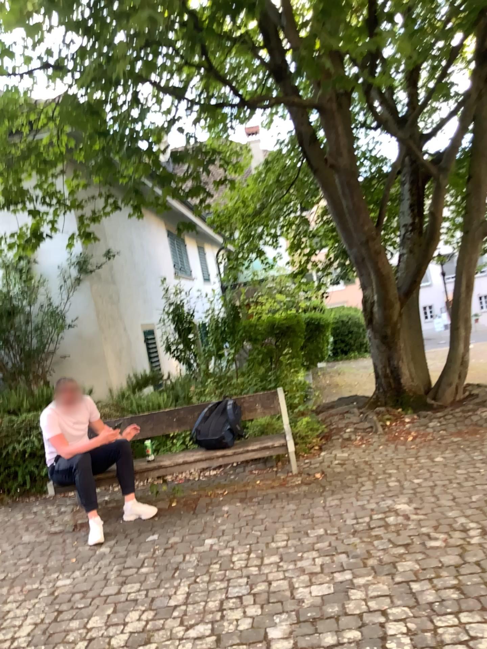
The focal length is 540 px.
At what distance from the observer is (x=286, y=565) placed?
302 centimetres

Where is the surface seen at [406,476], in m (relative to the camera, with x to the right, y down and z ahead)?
(1.29, 1.26, 4.26)

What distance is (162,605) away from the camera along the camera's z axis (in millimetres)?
2785

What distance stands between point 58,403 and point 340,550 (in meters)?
2.33

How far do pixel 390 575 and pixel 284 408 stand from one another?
2.07 metres

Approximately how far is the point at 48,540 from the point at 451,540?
116 inches

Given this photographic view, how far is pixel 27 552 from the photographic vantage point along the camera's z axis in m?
3.97

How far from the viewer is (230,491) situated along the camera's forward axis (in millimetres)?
4695

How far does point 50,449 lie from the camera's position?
4125 mm

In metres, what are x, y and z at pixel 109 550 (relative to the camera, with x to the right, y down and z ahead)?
(-0.92, 1.61, 3.72)

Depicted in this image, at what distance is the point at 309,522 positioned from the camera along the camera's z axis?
3.65 meters

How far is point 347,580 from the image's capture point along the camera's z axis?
2.74m

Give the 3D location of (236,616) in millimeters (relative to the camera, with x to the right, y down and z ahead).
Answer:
(-30, 1418, 2561)

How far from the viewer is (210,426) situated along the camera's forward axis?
461 centimetres

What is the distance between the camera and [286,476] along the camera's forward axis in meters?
4.84
